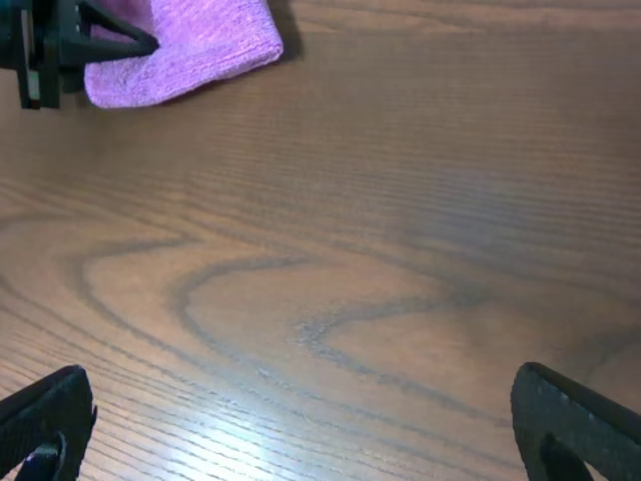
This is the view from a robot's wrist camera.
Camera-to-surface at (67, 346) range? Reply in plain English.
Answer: The surface at (67, 346) has a depth from the camera of 297 mm.
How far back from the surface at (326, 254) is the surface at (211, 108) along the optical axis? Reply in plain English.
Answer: Measured from the camera, the surface at (211, 108) sits behind the surface at (326, 254) by 58 mm.
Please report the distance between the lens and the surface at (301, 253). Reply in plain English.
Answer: The range from the camera to the surface at (301, 253) is 279 mm.
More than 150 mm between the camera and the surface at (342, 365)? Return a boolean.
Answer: true
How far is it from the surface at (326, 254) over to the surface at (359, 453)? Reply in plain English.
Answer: Taking depth into account, the surface at (326, 254) and the surface at (359, 453) are 115 mm apart.
